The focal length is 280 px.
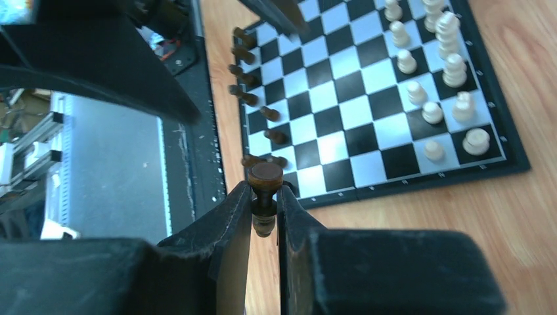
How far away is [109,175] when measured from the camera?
57.6cm

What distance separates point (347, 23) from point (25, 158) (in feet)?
3.153

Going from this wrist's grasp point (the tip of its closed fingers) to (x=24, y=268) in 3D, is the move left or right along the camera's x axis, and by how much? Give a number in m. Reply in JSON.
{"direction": "left", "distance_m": 0.022}

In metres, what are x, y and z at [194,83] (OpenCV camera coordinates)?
(-0.139, -0.126, 0.485)

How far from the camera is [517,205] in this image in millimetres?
234

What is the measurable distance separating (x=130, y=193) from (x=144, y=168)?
0.057m

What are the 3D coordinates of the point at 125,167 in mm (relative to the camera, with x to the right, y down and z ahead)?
(-293, 22, 549)

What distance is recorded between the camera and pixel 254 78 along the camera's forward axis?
1.281 feet

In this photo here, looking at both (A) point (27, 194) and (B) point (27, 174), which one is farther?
(A) point (27, 194)

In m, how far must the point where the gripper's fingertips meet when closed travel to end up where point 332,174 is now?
0.173

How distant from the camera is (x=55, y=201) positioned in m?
0.683

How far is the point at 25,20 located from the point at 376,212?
0.987 feet

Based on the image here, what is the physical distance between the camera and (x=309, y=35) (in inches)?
14.05

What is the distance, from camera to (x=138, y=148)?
538 mm

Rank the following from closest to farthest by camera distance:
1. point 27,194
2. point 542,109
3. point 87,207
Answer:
point 542,109
point 87,207
point 27,194

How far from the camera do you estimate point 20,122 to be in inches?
97.39

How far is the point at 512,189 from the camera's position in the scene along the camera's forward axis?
0.238 meters

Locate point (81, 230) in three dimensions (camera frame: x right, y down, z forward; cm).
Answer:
(-41.3, 15.8, 59.5)

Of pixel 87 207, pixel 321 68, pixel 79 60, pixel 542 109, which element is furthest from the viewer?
pixel 87 207

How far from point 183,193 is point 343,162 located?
268 mm

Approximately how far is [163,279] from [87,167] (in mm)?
717

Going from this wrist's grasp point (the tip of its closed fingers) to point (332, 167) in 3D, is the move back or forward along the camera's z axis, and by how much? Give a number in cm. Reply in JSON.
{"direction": "forward", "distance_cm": 16.1}

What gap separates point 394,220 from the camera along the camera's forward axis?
28.3cm

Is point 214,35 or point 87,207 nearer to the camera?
point 214,35

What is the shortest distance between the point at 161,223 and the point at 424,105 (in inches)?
16.38

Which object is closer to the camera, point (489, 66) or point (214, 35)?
point (489, 66)

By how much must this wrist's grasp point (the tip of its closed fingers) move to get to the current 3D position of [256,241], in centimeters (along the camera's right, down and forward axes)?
(-1.9, 9.3, 21.5)
